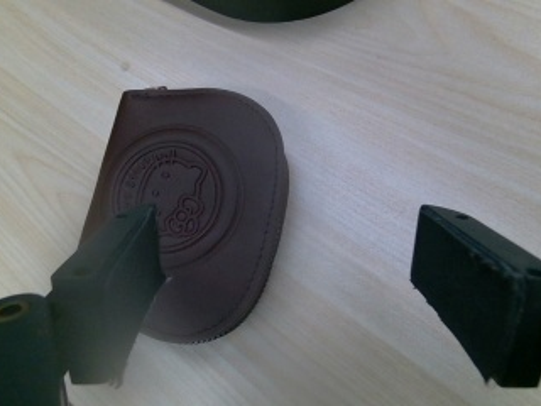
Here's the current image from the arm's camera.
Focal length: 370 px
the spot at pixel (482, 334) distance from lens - 0.077 m
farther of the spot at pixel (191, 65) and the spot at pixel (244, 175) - the spot at pixel (191, 65)
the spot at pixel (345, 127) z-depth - 0.177 m
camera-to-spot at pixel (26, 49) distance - 0.227 m
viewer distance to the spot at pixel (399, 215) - 0.163 m
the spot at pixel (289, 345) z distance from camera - 0.158 m
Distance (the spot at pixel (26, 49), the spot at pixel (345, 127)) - 0.209 m
